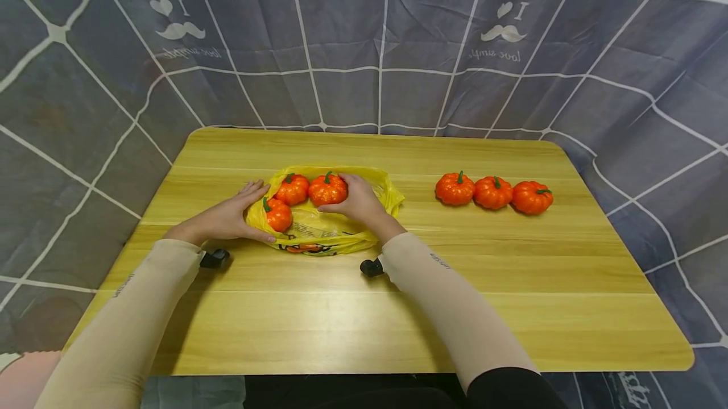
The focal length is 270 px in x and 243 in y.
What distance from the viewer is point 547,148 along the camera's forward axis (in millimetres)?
735

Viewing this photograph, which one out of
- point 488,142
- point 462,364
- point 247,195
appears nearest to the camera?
point 462,364

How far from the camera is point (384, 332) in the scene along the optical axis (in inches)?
17.51

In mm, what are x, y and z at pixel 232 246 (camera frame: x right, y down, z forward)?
(-256, 90, 507)

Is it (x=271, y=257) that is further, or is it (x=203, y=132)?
(x=203, y=132)

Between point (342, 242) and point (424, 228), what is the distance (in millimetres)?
180

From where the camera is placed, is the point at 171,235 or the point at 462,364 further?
the point at 171,235

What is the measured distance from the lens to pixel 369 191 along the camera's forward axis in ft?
1.645

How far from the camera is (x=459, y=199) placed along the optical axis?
22.58 inches

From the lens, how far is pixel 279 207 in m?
0.512

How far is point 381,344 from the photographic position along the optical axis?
43.6 cm

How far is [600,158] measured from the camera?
64.5 cm

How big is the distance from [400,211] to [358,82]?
0.337 m

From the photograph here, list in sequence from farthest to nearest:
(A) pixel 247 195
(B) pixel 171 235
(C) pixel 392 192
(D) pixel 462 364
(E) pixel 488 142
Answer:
(E) pixel 488 142, (C) pixel 392 192, (A) pixel 247 195, (B) pixel 171 235, (D) pixel 462 364

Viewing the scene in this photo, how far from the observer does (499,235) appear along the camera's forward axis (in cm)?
56.0

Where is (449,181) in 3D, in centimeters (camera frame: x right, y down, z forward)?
(17.6, -5.3, 58.0)

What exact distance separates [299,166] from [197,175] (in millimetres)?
259

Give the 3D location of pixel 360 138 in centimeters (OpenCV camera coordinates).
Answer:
(-1.9, -19.4, 71.5)

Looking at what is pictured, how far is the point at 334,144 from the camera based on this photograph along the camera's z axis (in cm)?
69.7

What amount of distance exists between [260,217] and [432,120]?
49.1cm

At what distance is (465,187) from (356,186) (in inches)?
9.47

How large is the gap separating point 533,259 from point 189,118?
857 millimetres

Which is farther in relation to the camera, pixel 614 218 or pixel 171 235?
pixel 614 218
